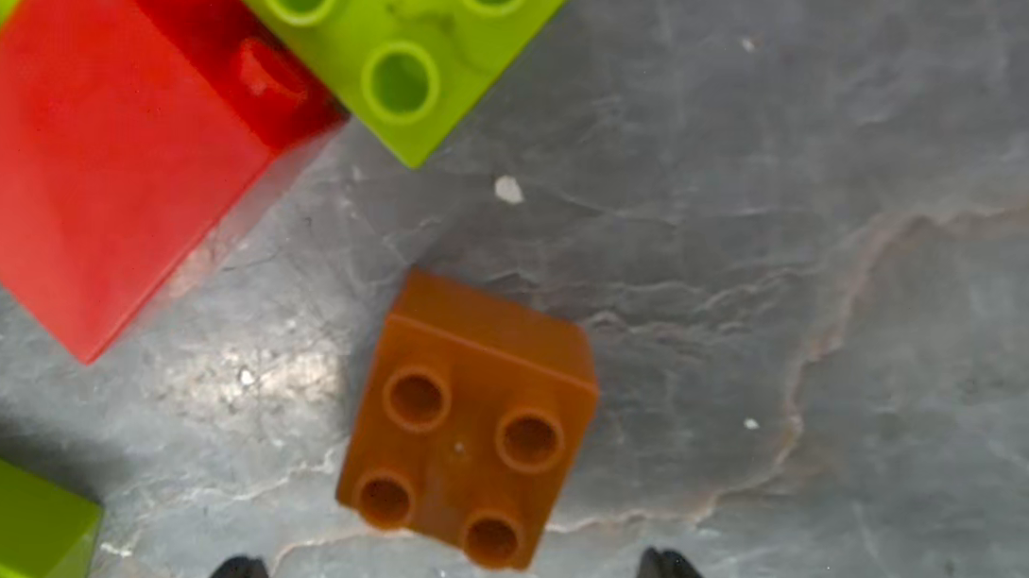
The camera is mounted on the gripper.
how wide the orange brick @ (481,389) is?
3.0 centimeters

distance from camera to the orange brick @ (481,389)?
8.8 centimeters

